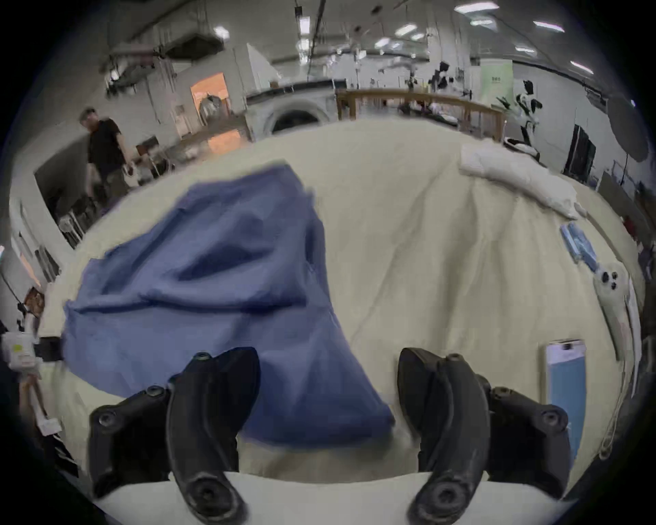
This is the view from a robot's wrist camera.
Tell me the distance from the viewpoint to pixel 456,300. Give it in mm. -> 126 mm
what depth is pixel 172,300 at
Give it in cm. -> 14.9 cm
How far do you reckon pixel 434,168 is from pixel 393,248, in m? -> 0.224 m
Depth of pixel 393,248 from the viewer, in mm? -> 170 mm
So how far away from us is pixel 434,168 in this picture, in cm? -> 27.9 cm
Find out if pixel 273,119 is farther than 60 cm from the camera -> yes
